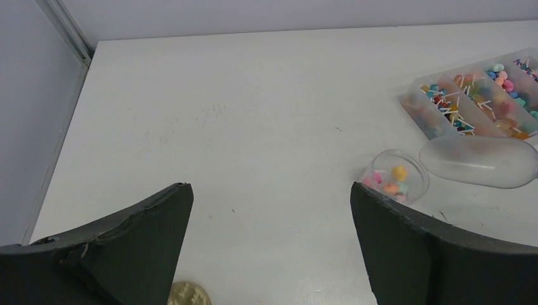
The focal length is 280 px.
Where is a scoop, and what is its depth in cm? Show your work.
Pixel: (488, 161)
Edges: (477, 184), (480, 136)
Size in pixels = √((480 − 477)² + (184 − 136)²) = 48 px
Real size ≈ 5.7 cm
Depth = focal length × real size ÷ size in pixels = 280 × 5.7 ÷ 48 = 33.2 cm
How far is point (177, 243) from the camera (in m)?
0.128
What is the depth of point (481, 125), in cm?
45.7
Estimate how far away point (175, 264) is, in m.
0.125
